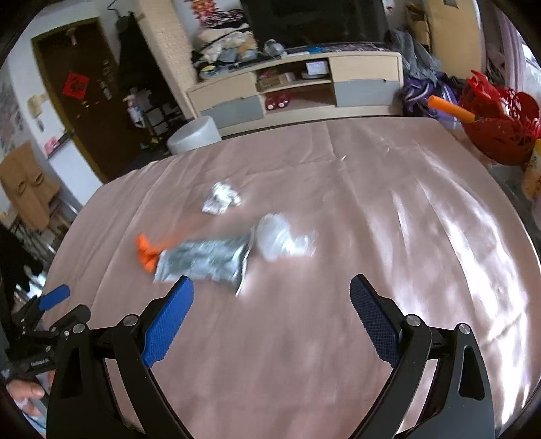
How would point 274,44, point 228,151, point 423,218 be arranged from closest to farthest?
point 423,218 < point 228,151 < point 274,44

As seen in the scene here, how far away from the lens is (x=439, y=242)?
0.153 metres

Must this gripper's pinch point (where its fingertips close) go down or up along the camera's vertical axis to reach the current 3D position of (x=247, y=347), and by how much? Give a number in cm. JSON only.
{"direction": "down", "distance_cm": 6.7}

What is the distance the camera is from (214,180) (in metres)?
0.324

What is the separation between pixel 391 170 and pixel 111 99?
2595mm

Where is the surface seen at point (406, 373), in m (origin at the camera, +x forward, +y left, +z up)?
(0.040, -0.041, -0.046)

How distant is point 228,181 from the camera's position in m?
0.310

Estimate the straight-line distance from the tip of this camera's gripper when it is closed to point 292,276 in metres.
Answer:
0.058

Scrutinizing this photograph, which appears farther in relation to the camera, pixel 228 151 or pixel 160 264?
pixel 228 151

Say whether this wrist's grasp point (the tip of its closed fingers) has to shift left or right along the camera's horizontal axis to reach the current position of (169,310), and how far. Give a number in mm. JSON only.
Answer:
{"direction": "left", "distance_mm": 47}

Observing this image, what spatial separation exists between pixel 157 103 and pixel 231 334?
84.08 inches

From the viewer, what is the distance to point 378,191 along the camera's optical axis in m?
0.216

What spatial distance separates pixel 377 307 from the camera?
0.076 meters

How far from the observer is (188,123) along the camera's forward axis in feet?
4.071

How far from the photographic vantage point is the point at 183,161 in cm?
41.7

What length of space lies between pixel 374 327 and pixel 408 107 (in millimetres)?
1420

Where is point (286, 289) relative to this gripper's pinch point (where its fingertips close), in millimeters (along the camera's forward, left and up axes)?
(46, -13, -22)

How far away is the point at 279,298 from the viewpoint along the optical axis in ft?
0.562

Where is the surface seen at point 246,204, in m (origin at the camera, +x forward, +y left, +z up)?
(0.263, 0.030, 0.023)

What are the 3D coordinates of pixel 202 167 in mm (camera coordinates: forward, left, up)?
(368, 128, 104)

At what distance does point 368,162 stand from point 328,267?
0.544 ft

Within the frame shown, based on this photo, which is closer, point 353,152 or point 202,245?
point 202,245

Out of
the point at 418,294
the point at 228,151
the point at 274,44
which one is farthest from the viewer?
the point at 274,44

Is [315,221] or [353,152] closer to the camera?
[315,221]

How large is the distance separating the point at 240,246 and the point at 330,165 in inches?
6.59

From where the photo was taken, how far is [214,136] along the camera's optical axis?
119.3cm

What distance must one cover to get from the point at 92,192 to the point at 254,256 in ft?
6.116
